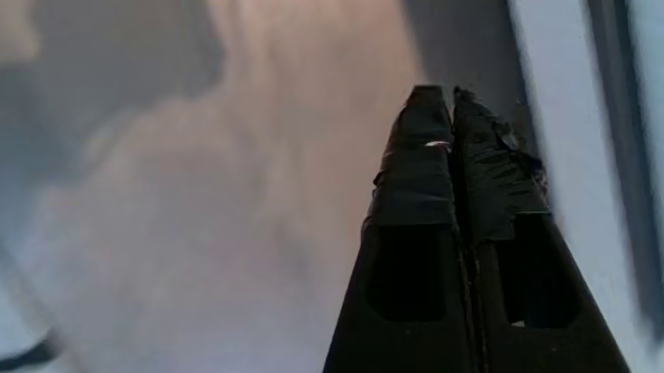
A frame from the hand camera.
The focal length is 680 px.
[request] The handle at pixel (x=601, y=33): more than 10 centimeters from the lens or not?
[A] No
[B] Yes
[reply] B
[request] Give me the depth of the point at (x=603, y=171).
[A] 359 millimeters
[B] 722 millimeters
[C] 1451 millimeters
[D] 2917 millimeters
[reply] A
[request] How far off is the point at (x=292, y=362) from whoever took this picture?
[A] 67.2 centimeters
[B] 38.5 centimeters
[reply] A
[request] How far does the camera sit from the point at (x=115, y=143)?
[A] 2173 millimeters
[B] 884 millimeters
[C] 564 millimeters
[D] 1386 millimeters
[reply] C
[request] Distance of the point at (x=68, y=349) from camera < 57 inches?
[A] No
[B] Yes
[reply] B
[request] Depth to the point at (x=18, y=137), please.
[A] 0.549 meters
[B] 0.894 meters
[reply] A
